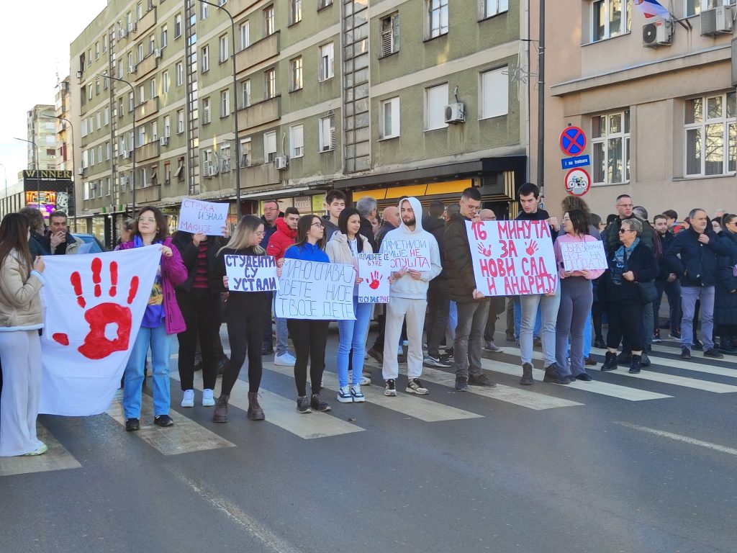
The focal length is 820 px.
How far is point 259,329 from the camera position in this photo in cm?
745

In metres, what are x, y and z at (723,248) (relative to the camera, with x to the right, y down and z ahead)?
(4.91, -0.38, 11.39)

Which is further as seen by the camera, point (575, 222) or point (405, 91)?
point (405, 91)

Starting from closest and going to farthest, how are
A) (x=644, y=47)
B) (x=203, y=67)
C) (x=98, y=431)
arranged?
(x=98, y=431)
(x=644, y=47)
(x=203, y=67)

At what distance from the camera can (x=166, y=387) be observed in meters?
7.28

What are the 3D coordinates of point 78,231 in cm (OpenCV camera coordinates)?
(-2659, -413, 7562)

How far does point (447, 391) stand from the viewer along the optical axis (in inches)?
347

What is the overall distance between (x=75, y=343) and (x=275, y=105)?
101 feet

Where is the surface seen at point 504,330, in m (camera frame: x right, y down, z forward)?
(2.44, 0.96, 14.76)

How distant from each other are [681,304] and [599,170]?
33.6ft

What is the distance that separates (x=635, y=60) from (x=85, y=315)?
16222mm

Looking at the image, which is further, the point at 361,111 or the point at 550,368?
the point at 361,111

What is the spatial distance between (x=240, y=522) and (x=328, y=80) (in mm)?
29058

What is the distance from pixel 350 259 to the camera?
8227 millimetres

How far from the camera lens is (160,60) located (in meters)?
52.2

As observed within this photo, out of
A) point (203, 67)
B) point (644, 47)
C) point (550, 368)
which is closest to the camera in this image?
point (550, 368)

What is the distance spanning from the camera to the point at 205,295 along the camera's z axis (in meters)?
8.18

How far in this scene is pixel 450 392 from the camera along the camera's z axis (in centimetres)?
877

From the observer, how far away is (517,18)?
22.5 m

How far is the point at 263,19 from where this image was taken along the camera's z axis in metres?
37.9

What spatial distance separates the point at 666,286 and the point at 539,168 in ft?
22.7

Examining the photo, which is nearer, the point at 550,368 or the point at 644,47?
the point at 550,368

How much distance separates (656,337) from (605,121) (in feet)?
29.9
